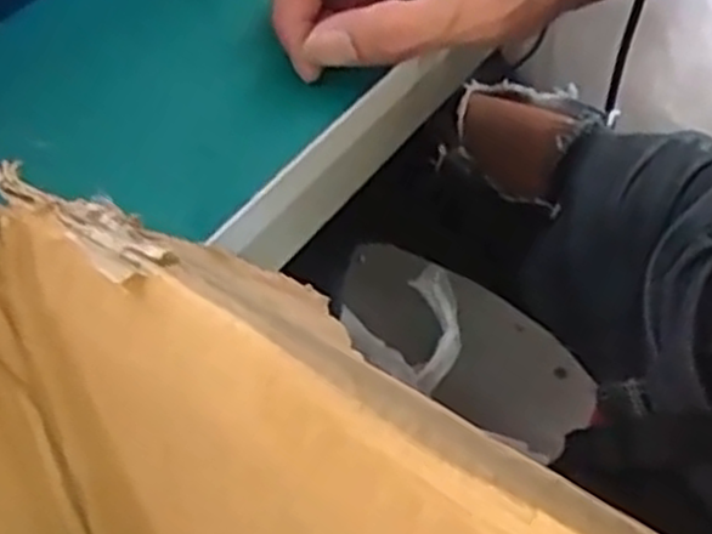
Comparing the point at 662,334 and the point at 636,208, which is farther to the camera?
the point at 636,208

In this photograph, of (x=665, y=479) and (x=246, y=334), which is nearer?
(x=246, y=334)

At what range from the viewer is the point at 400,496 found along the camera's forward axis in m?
0.149

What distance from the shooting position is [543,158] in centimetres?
66.5

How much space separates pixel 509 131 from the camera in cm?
66.1

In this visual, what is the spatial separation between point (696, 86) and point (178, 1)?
2.528ft

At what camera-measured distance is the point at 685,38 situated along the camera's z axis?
3.291 feet

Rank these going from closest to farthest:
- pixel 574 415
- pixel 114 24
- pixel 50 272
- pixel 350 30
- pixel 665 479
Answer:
pixel 50 272
pixel 350 30
pixel 114 24
pixel 665 479
pixel 574 415

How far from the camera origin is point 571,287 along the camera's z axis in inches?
23.85

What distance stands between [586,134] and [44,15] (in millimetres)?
385

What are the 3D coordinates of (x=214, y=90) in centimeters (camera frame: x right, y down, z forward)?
(-5.8, -7.2, 37.5)

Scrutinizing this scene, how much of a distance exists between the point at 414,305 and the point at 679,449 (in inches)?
30.05

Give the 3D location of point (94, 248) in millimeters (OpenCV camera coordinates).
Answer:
(-46, -3, 161)

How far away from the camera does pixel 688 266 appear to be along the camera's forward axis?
1.702 feet

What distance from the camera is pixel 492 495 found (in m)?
0.141

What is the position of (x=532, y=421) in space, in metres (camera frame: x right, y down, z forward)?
(0.212, 0.187, 1.138)

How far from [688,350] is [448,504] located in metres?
0.363

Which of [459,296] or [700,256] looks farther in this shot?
[459,296]

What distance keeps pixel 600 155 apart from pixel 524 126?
0.196 ft

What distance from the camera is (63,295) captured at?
0.173 meters

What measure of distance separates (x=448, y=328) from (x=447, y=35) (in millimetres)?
861

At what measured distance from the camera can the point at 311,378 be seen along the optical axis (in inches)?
5.88

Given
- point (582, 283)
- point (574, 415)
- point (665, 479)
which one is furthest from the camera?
point (574, 415)
